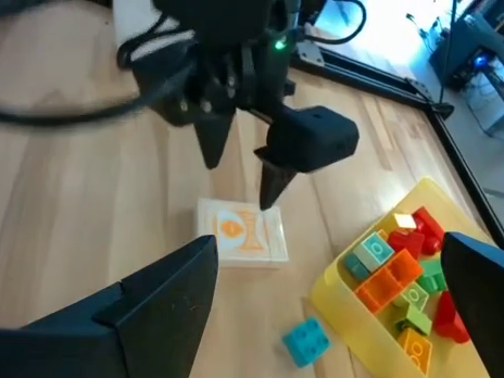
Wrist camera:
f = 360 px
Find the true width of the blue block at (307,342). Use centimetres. Something like 3.6 centimetres.
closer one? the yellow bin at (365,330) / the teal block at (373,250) The yellow bin, by the look of it.
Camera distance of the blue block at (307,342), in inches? The blue block at (307,342) sits about 12.6 inches away.
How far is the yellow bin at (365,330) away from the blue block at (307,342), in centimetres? approx 5.4 centimetres
